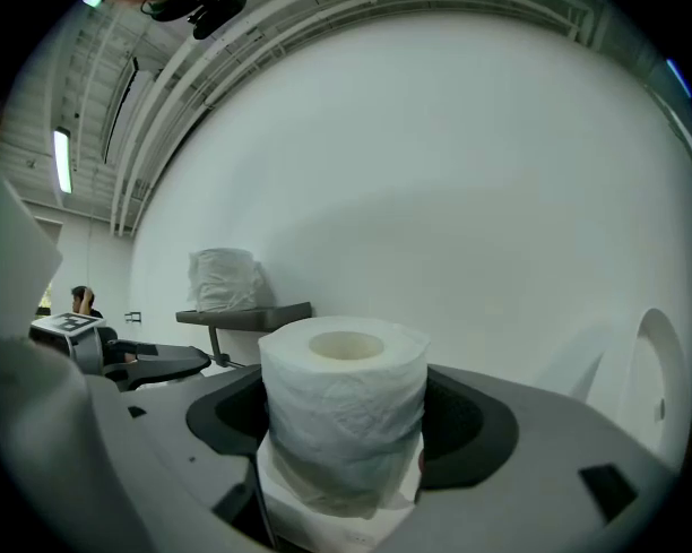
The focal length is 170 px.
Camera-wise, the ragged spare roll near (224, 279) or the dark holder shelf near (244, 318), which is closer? the dark holder shelf
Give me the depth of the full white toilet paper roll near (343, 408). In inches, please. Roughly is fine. roughly 2 inches
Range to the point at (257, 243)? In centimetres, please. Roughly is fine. roughly 31 centimetres
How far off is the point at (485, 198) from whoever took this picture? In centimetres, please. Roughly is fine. roughly 18 centimetres
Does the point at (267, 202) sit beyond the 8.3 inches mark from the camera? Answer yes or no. yes
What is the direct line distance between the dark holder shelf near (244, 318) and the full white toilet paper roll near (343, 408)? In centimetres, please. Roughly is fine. roughly 17 centimetres
